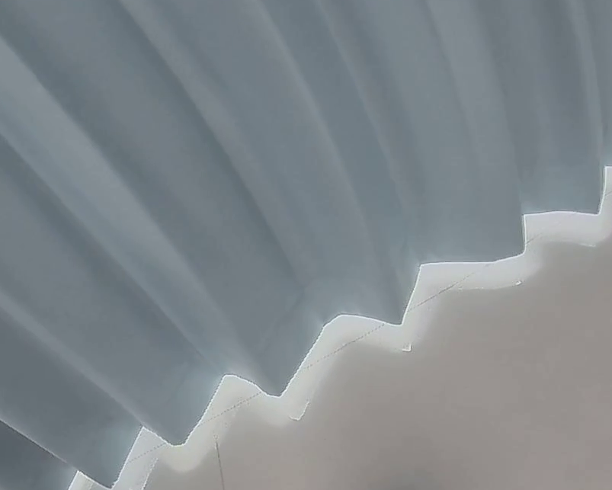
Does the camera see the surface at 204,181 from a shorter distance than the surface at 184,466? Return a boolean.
true
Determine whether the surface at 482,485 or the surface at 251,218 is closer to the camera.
the surface at 482,485
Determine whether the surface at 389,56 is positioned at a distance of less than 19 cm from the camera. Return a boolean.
false
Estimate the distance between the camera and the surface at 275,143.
48.8 cm
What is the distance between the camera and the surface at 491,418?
46.1 cm
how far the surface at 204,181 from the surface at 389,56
26.3 cm
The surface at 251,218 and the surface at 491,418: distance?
40.4 cm
